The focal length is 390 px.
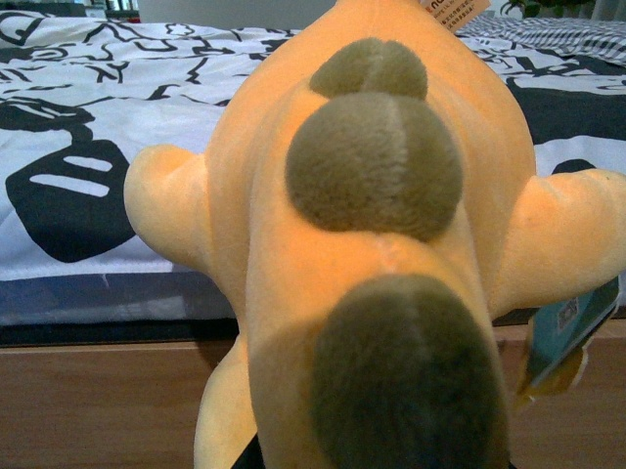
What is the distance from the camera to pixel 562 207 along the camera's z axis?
11.7 centimetres

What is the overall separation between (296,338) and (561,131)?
0.291 m

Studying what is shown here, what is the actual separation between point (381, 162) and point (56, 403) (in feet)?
1.018

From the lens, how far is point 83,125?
11.27 inches

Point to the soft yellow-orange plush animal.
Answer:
(372, 245)

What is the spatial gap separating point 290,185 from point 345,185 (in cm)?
1.2

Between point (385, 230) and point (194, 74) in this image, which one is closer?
point (385, 230)

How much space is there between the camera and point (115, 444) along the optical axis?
0.286m

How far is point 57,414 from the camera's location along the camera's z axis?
0.893 feet

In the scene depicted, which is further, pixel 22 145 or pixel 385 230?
pixel 22 145

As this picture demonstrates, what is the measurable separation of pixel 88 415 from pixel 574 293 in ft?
1.007

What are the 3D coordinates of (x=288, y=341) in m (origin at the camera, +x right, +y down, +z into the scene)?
(-0.004, 0.017, 0.064)

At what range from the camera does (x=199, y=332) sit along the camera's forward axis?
25.6 centimetres

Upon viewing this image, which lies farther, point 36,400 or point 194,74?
point 194,74

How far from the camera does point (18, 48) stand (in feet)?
2.505

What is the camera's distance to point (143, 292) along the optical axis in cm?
23.3

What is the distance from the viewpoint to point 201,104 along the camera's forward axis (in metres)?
0.357

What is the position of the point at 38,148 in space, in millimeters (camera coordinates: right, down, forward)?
(-175, -58, 245)
